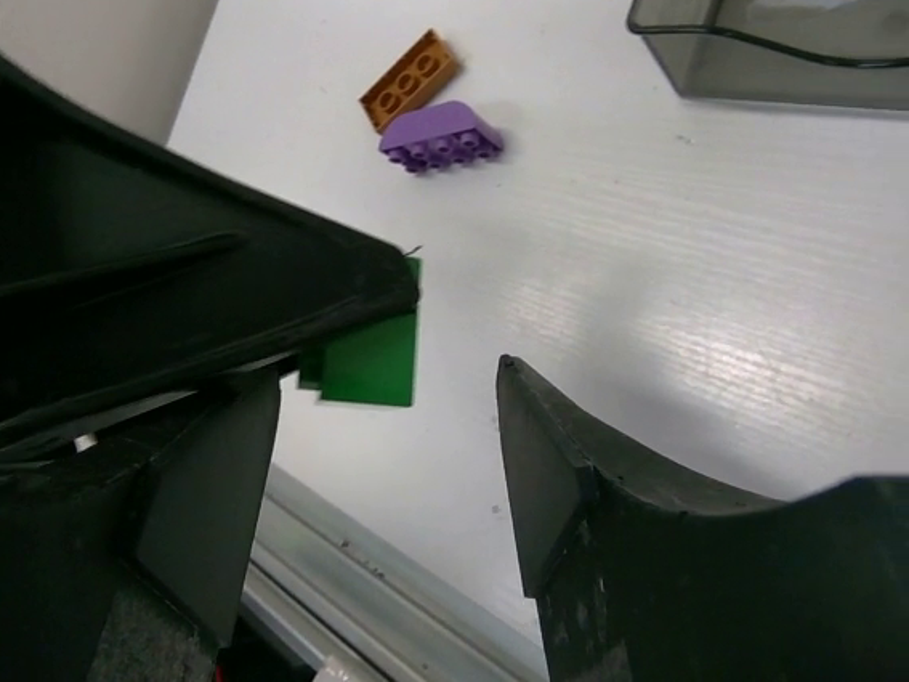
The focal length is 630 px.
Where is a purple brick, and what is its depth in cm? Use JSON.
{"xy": [440, 135], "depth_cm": 33.1}
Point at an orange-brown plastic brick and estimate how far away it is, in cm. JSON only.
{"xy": [430, 64], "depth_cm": 37.2}
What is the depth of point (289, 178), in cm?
44.5
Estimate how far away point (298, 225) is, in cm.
12.4
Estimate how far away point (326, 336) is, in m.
0.119
